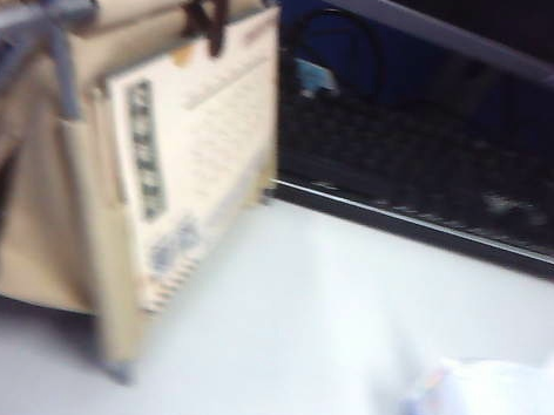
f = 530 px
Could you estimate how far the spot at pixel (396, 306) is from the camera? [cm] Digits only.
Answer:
36.1
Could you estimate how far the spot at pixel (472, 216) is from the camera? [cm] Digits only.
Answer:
42.8
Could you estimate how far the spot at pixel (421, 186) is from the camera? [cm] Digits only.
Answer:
42.6
